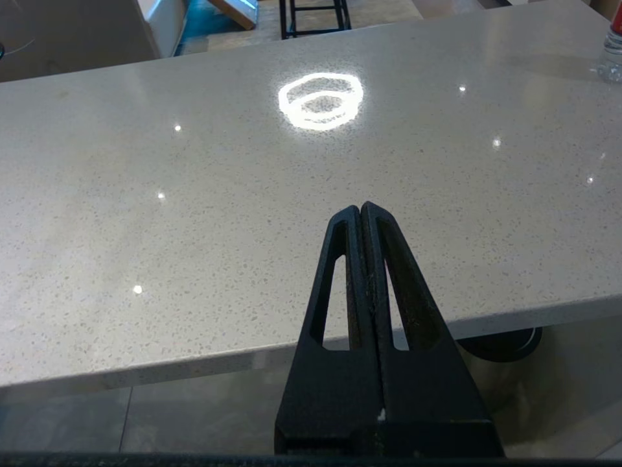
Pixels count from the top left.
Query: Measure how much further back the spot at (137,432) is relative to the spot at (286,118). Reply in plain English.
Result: Roughly 53.3 cm.
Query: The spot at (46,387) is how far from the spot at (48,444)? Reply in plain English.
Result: ~101.3 cm
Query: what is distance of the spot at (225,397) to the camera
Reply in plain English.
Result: The spot at (225,397) sits about 113.6 cm away.
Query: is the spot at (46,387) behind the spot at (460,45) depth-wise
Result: no
